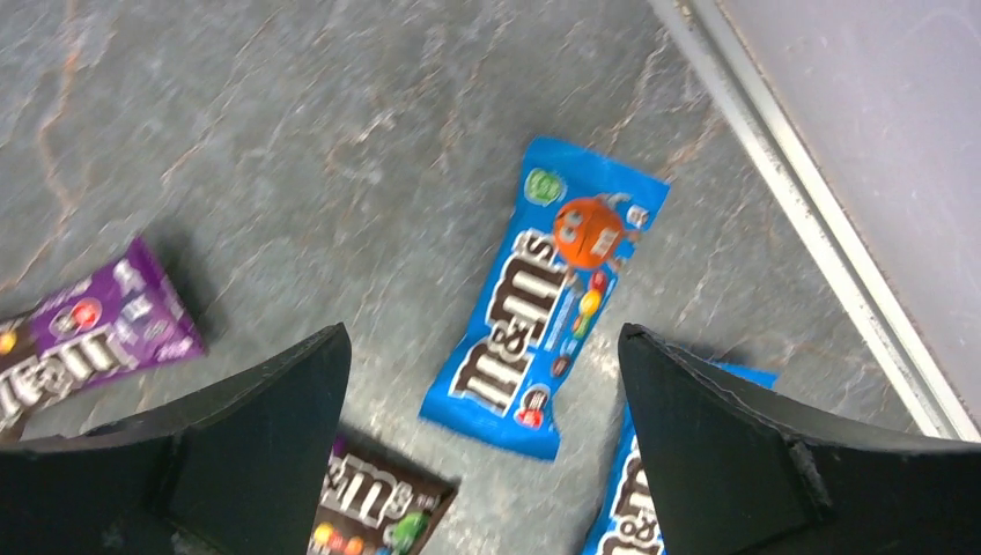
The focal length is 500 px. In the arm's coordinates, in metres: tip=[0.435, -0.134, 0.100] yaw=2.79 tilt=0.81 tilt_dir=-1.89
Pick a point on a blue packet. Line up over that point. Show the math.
Blue packet: at (590, 201)
Going straight down, the gripper lands at: (490, 305)
Gap right in the picture ~ 0.043 m
Gap up in the picture ~ 0.045 m
Picture right, in the arm's axes = (cos(yaw), sin(yaw)) = (cos(2.79), sin(2.79)) = (-0.939, 0.344)
Picture up, in the arm's axes = (-sin(yaw), cos(yaw)) = (-0.344, -0.939)
Move = gap right * picture right + gap up * picture up = 0.043 * (-0.939, 0.344) + 0.045 * (-0.344, -0.939) = (-0.056, -0.027) m
Target = tip + move = (0.435, -0.134) + (-0.056, -0.027) = (0.379, -0.161) m
Distance to move = sqrt((-0.056)**2 + (-0.027)**2) = 0.062 m
Lined up already (within 0.02 m)? 0.062 >= 0.02, so no
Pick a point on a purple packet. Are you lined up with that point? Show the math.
Purple packet: at (103, 330)
Going straight down, the gripper lands at: (490, 305)
Gap right in the picture ~ -0.173 m
Gap up in the picture ~ -0.011 m
Picture right, in the arm's axes = (cos(yaw), sin(yaw)) = (cos(2.79), sin(2.79)) = (-0.939, 0.344)
Picture up, in the arm's axes = (-sin(yaw), cos(yaw)) = (-0.344, -0.939)
Move = gap right * picture right + gap up * picture up = -0.173 * (-0.939, 0.344) + (-0.011) * (-0.344, -0.939) = (0.166, -0.049) m
Target = tip + move = (0.435, -0.134) + (0.166, -0.049) = (0.601, -0.183) m
Distance to move = sqrt(0.166**2 + (-0.049)**2) = 0.173 m
Lined up (within 0.02 m)? 0.173 >= 0.02, so no
